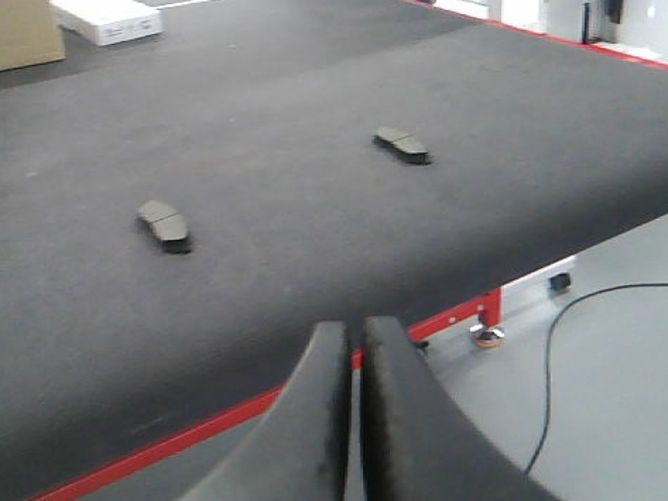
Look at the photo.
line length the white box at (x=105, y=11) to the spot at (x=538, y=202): 45.0 inches
